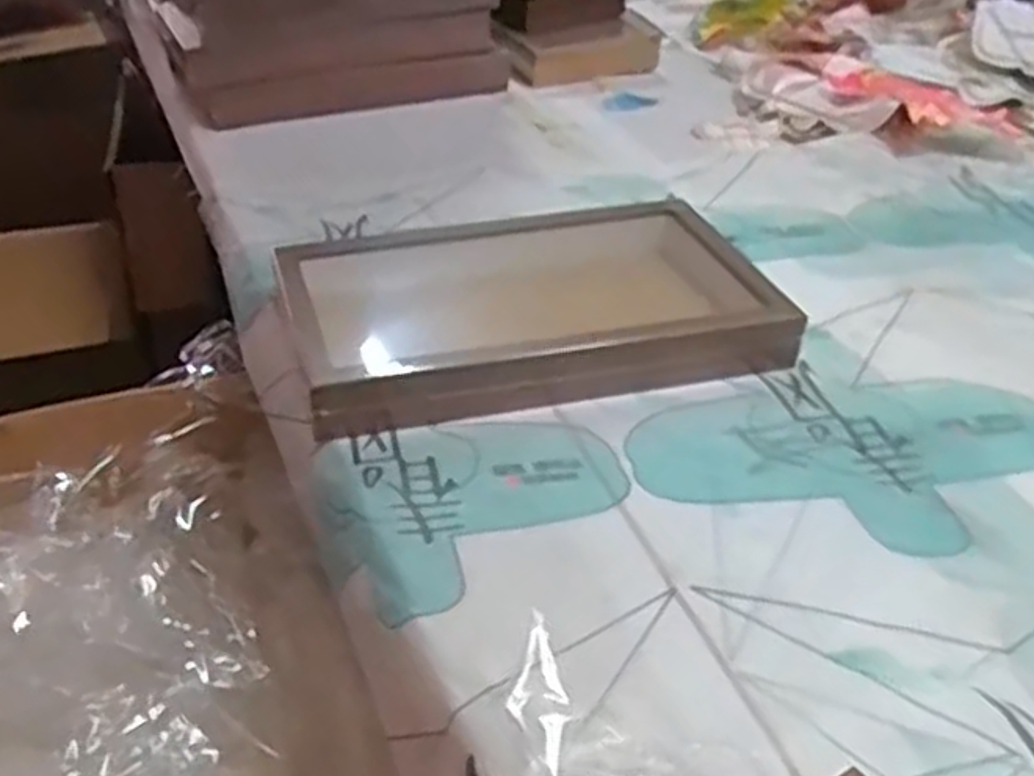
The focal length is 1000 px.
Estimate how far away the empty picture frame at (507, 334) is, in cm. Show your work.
Endpoints: (293, 344), (763, 274)
Physical size ~ 35.7 cm
Apparent size = sqrt((763 - 293)**2 + (344 - 274)**2) = 475 px
Distance from the camera = focal length * physical size / apparent size = 1000 * 35.7 / 475 = 75.2 cm
